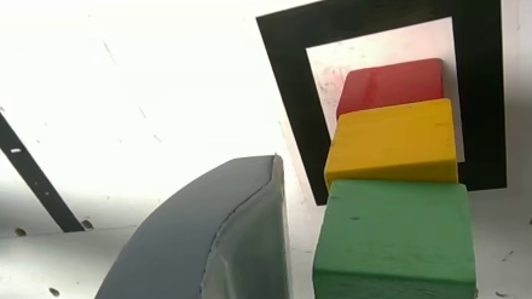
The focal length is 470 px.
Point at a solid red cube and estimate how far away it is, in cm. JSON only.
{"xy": [404, 82], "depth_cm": 18.7}
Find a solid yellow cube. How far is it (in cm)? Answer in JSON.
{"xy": [385, 139], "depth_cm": 14.5}
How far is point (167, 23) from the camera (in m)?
0.22
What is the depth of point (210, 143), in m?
0.26
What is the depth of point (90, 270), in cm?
35.8
